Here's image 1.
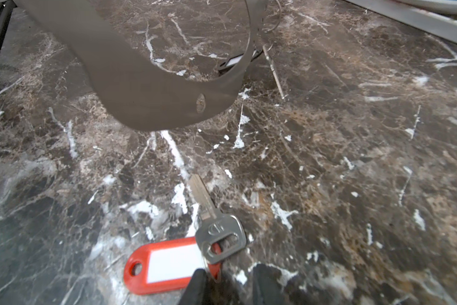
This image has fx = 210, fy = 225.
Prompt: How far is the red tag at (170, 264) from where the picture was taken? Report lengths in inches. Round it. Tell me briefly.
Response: Estimated at 4 inches.

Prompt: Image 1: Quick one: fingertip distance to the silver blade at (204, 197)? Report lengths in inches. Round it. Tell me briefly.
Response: Around 2 inches to the silver blade at (204, 197).

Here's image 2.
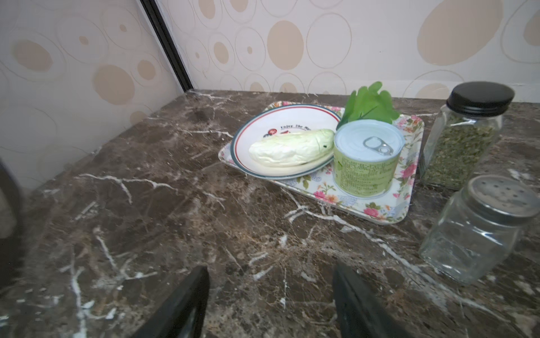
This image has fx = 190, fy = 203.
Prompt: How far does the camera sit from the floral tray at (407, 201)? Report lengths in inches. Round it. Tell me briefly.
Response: It's 8 inches away.

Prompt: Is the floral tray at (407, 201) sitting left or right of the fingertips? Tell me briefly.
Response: Easy: right.

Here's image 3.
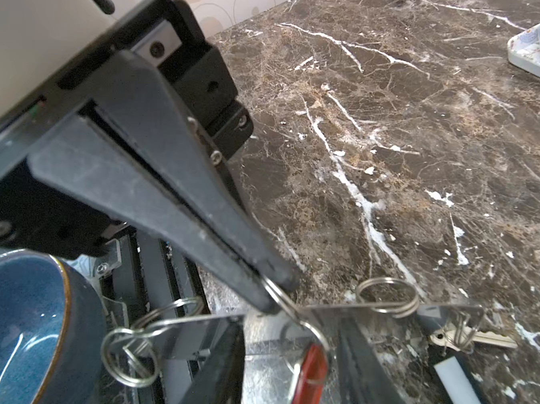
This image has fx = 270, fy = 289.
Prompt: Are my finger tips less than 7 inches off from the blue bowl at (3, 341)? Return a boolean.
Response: false

